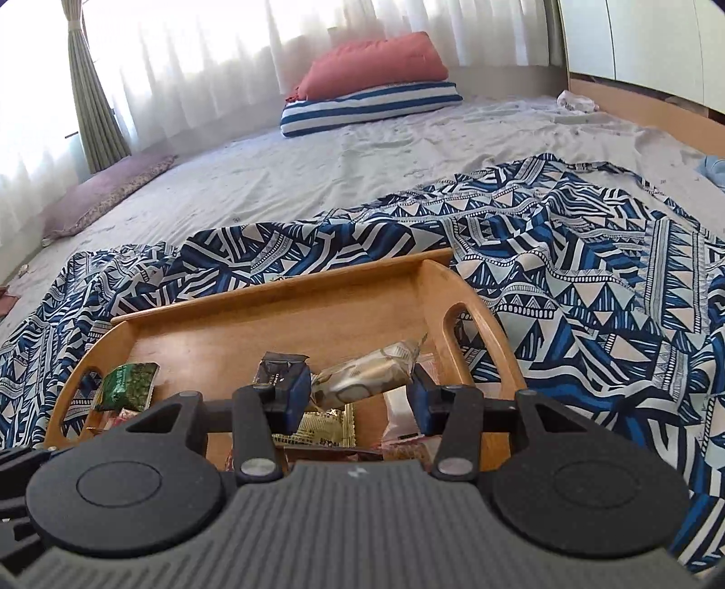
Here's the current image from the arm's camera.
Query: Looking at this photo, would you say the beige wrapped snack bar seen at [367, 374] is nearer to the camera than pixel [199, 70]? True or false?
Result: True.
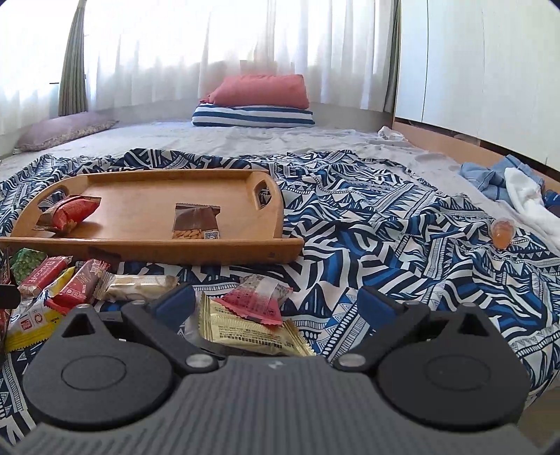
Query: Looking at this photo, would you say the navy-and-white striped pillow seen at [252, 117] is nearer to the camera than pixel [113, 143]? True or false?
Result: False.
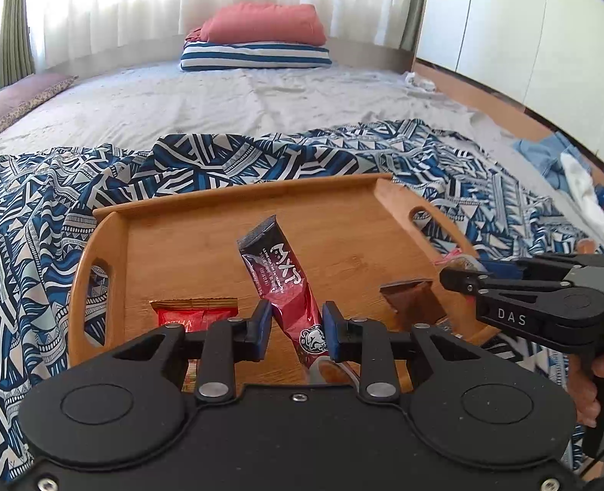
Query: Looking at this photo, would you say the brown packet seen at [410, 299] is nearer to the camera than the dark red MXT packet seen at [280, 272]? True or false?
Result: False.
